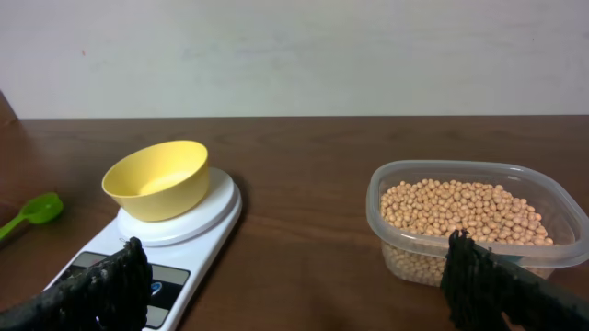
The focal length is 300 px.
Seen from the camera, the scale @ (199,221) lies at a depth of 0.32 m.
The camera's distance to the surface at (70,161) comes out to 0.60 m.
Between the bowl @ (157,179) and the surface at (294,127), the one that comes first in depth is the bowl @ (157,179).
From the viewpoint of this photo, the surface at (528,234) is 0.24 m away.
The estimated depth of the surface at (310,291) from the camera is 0.27 m.
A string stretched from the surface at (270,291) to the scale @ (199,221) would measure 0.11 m.
